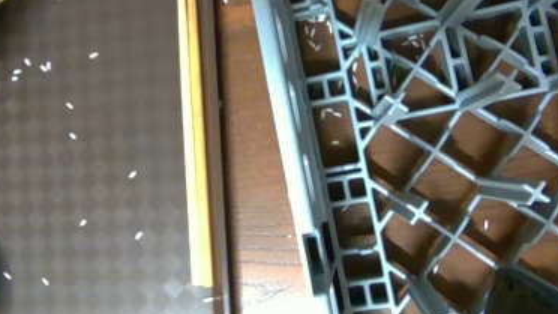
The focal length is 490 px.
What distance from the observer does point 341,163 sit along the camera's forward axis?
1.083 ft

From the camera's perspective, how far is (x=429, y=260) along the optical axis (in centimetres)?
31.7

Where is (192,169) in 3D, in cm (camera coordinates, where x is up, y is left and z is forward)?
(-0.8, 6.1, 34.2)

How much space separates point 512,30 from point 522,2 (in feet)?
0.058

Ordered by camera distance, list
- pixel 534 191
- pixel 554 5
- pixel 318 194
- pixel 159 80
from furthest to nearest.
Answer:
1. pixel 159 80
2. pixel 554 5
3. pixel 318 194
4. pixel 534 191

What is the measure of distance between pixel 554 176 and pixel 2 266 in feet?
1.277

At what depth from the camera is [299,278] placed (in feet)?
1.104

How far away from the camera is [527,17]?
12.01 inches

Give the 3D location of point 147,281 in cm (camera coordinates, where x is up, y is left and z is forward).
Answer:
(-8.9, 9.4, 34.7)

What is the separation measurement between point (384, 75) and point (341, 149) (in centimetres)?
5.5

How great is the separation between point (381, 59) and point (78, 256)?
0.256m

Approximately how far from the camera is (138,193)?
0.348m

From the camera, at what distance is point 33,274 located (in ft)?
1.170

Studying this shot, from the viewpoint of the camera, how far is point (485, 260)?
0.317m

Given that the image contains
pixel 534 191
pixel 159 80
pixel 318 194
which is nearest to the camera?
pixel 534 191

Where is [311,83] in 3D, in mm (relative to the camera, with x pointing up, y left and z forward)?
(49, -21, 326)

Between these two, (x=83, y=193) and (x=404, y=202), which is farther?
(x=83, y=193)

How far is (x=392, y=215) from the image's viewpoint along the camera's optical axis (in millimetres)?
327

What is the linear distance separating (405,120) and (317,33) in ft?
0.273

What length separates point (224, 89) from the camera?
1.130 feet

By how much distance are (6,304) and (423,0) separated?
373 mm

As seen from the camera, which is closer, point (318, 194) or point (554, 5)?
point (318, 194)

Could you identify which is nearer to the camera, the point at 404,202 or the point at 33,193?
the point at 404,202
